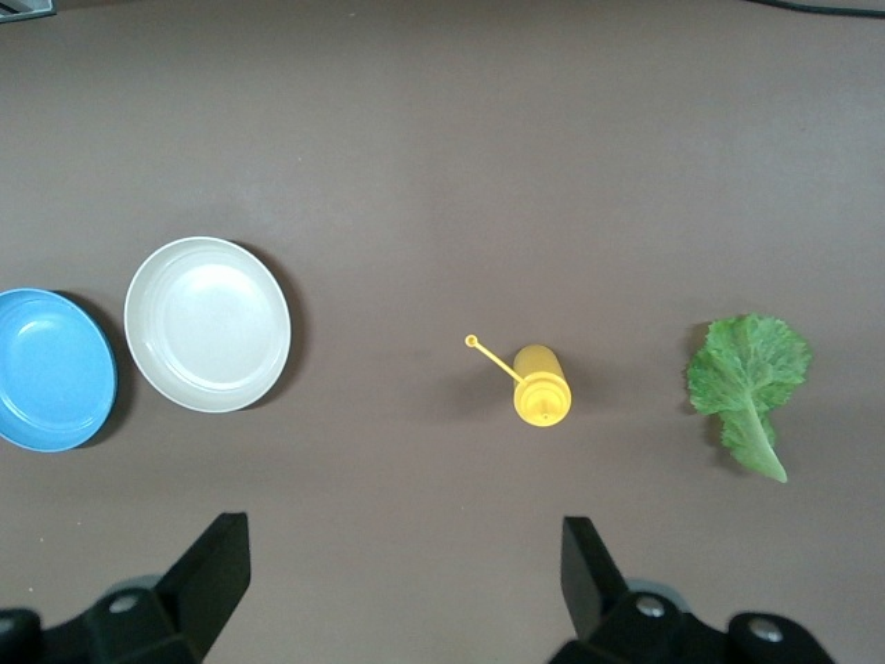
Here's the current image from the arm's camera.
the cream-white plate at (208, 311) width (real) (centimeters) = 19.2
